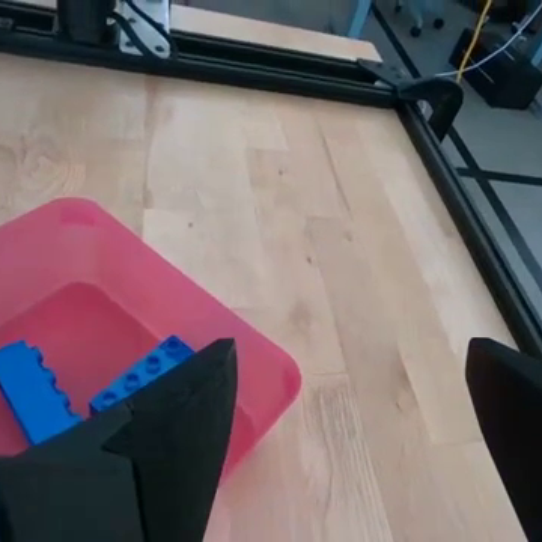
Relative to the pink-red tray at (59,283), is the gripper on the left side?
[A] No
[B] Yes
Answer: [A]
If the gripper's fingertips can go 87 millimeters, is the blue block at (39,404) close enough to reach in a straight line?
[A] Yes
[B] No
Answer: [B]
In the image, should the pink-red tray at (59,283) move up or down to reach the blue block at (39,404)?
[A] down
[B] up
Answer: [A]
